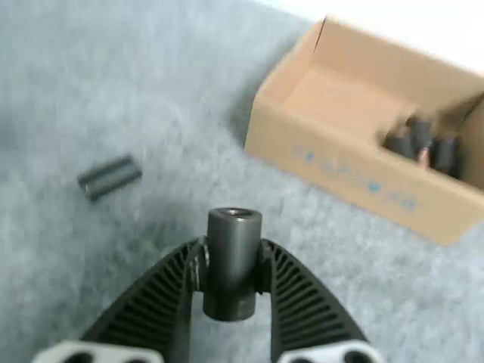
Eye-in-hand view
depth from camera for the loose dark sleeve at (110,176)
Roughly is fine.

20 centimeters.

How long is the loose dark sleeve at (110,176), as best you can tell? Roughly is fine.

3 centimeters.

